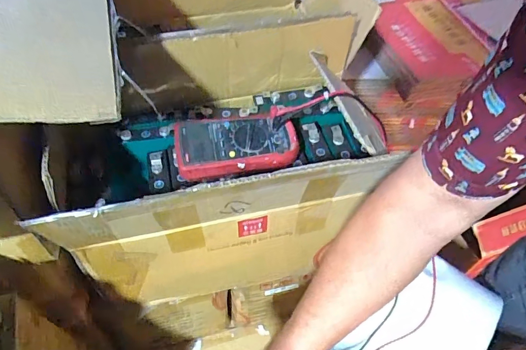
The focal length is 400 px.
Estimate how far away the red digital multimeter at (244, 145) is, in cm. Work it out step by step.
Opposite edges: (173, 152), (298, 140)
Physical size ≈ 18.1 cm
Apparent size = √((298 - 173)² + (152 - 140)²) = 126 px
Distance = focal length · physical size / apparent size = 400 · 18.1 / 126 = 57.5 cm
